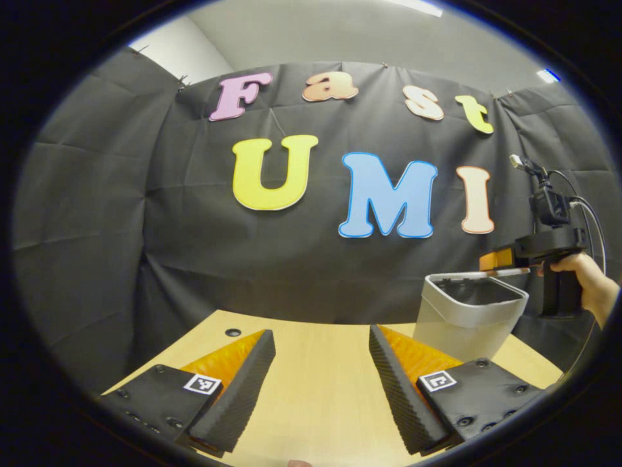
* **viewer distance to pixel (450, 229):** 23.2 inches
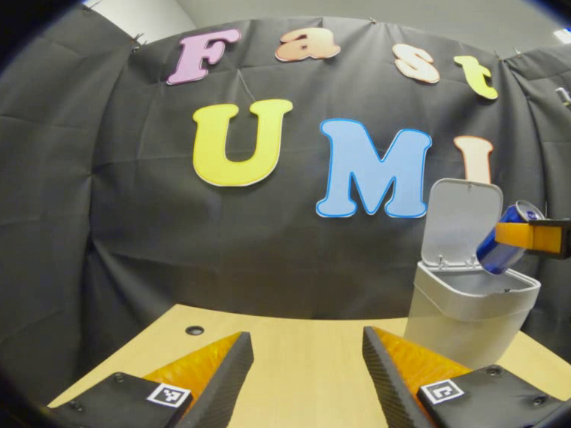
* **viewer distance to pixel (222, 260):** 25.1 inches
